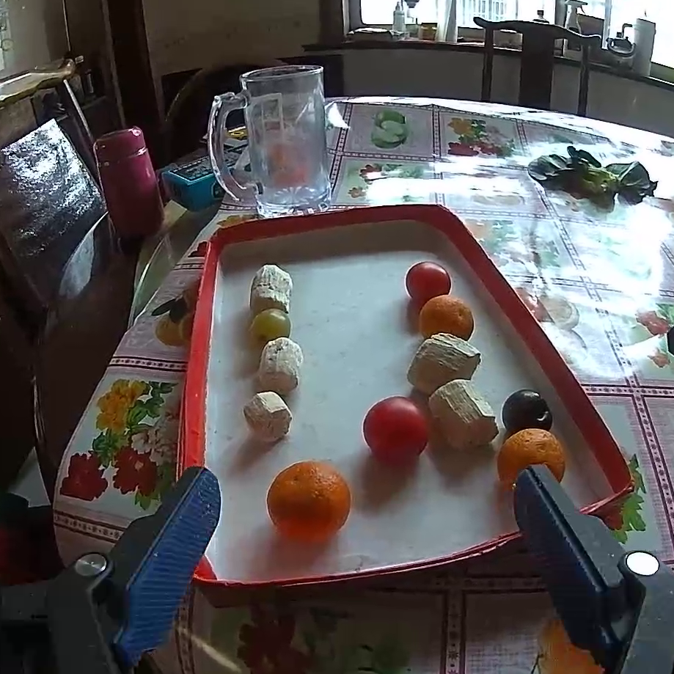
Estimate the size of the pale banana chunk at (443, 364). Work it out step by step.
Real size ≈ 3.7 cm
Opposite edges: (425, 394), (460, 338)
Apparent size = sqrt((460 - 425)^2 + (394 - 338)^2) = 66 px
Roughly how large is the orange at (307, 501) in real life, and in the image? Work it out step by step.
Real size ≈ 3.6 cm
Opposite edges: (267, 501), (350, 501)
Apparent size = 350 - 267 = 83 px
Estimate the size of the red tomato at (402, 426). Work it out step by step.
Real size ≈ 3.2 cm
Opposite edges: (368, 446), (424, 414)
Apparent size = sqrt((424 - 368)^2 + (446 - 414)^2) = 64 px
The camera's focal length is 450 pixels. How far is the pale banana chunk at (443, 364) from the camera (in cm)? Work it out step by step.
Depth = focal length * real size / apparent size = 450 * 3.7 / 66 = 25.2 cm
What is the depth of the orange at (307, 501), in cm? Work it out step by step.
Depth = focal length * real size / apparent size = 450 * 3.6 / 83 = 19.5 cm
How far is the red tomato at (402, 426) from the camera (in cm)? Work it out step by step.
Depth = focal length * real size / apparent size = 450 * 3.2 / 64 = 22.5 cm
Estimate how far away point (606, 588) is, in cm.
6.5
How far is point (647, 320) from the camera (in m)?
0.313
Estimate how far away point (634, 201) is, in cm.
48.0
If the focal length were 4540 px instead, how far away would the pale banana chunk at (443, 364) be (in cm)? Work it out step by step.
Depth = focal length * real size / apparent size = 4540 * 3.7 / 66 = 254.5 cm
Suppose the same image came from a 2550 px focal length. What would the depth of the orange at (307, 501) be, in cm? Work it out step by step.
Depth = focal length * real size / apparent size = 2550 * 3.6 / 83 = 110.6 cm
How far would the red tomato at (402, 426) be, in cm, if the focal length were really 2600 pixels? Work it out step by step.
Depth = focal length * real size / apparent size = 2600 * 3.2 / 64 = 130.0 cm
